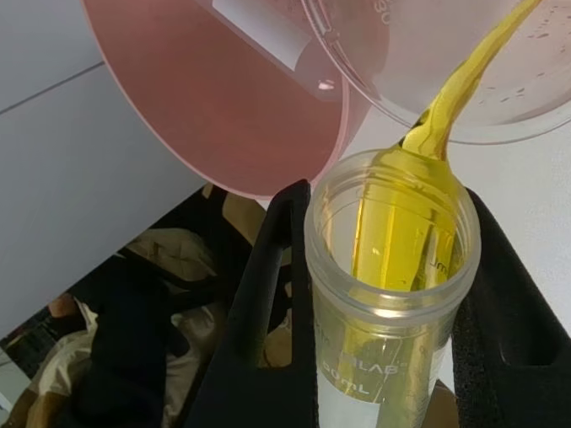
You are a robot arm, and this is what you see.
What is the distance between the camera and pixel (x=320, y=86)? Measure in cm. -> About 22.8 cm
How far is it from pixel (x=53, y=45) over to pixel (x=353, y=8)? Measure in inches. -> About 10.6 in
